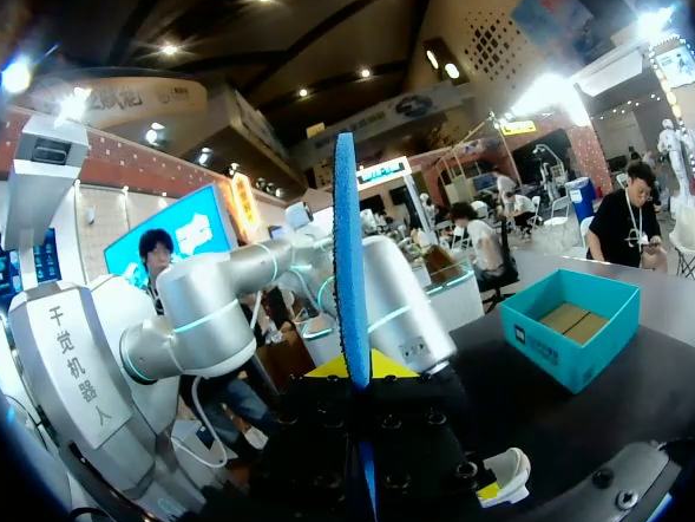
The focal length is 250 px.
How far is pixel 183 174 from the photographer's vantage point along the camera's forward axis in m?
3.164

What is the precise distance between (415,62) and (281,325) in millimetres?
6951

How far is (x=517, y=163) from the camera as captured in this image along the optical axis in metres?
4.867

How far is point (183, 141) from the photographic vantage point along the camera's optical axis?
2972mm

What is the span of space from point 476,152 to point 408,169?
204.7cm

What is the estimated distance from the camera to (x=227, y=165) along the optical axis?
15.282 feet

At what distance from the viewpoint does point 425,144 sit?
6.722 m

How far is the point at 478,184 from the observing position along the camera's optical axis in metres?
6.060

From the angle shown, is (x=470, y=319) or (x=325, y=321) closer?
(x=470, y=319)

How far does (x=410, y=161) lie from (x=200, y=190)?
6820mm

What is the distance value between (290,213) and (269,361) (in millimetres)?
1271

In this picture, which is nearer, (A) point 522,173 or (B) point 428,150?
(A) point 522,173

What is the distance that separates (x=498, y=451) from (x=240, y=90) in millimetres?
5994

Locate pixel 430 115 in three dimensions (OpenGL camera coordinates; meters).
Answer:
(2.176, 3.951, -5.620)

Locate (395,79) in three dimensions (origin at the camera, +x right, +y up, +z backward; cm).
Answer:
(127.7, 510.8, -555.1)

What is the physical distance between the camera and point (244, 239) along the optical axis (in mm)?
4674

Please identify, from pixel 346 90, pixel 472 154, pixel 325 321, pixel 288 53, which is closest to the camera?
pixel 325 321

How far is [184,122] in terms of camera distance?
293.8 cm

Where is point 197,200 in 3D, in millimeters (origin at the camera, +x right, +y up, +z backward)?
(-897, 357, -1258)

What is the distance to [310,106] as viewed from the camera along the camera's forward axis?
570.9cm

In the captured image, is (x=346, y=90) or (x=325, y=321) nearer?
(x=325, y=321)

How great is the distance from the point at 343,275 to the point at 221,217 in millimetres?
1435

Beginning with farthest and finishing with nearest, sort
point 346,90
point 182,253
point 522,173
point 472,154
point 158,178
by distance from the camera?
1. point 472,154
2. point 346,90
3. point 522,173
4. point 158,178
5. point 182,253
